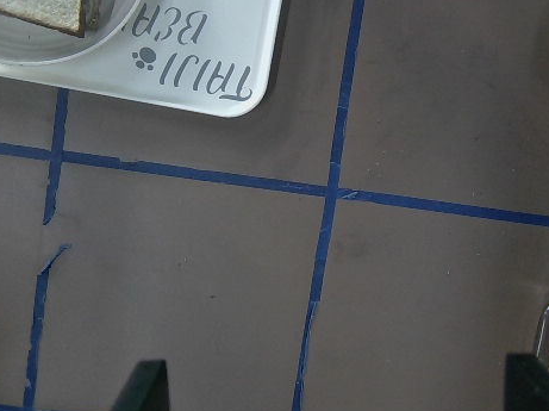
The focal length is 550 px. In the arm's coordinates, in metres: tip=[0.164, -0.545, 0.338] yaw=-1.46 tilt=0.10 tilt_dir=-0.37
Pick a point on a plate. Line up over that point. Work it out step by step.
Plate: at (1, 38)
Going straight down, the gripper lands at: (289, 225)
Gap right in the picture ≈ -0.245 m
Gap up in the picture ≈ 0.168 m
Picture right, in the arm's axes = (cos(yaw), sin(yaw)) = (cos(-1.46), sin(-1.46)) = (0.111, -0.994)
Picture up, in the arm's axes = (-sin(yaw), cos(yaw)) = (0.994, 0.111)
Move = gap right × picture right + gap up × picture up = -0.245 × (0.111, -0.994) + 0.168 × (0.994, 0.111) = (0.140, 0.262) m
New position = tip + move = (0.164, -0.545) + (0.140, 0.262) = (0.304, -0.283) m
Distance to move = √(0.140² + 0.262²) = 0.297 m
Lined up before the move (within 0.02 m)? 0.297 ≥ 0.02, so no
